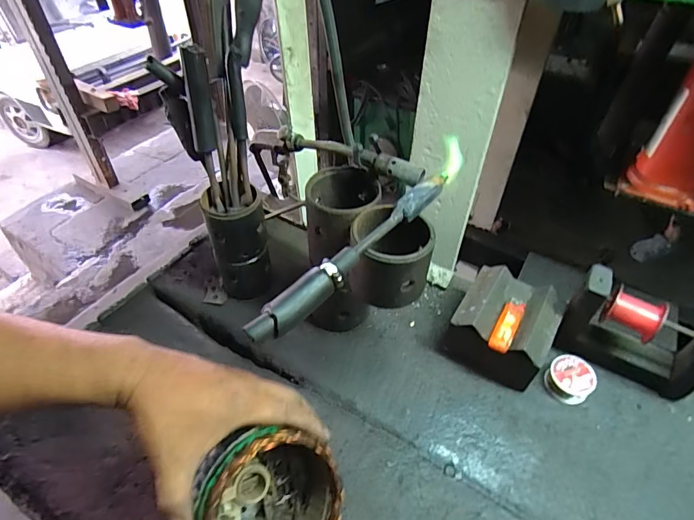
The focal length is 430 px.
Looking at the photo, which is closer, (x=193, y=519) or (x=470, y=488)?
(x=193, y=519)

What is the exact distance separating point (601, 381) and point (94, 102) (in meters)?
2.42

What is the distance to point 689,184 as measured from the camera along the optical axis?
25.61 inches

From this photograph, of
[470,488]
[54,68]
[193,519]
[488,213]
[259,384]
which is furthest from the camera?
[54,68]

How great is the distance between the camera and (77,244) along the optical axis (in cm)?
232.7

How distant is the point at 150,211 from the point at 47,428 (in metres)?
2.18

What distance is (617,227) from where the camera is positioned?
2087 mm

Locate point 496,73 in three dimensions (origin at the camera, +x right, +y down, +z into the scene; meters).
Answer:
(0.212, -0.265, 0.605)

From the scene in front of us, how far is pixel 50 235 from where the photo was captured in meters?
2.34

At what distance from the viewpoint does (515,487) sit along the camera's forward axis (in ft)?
1.61

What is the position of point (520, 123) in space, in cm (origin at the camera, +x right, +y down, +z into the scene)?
(36.5, -28.6, 89.5)

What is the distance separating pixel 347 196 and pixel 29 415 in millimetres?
498

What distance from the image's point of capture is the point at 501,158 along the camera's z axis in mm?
972

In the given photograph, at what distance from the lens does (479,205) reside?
1097 millimetres

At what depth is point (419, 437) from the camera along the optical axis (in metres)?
0.53

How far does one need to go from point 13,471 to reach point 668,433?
0.80 m

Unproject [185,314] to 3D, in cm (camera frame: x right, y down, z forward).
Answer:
(-25.2, 8.5, 66.9)

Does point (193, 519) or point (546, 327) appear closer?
point (193, 519)

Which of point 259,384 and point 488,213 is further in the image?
point 488,213

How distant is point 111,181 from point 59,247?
47.0 centimetres

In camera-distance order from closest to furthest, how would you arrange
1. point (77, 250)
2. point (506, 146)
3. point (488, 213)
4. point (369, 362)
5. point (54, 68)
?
1. point (369, 362)
2. point (506, 146)
3. point (488, 213)
4. point (54, 68)
5. point (77, 250)

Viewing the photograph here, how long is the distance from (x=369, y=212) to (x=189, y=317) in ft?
1.18

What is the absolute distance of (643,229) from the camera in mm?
2001
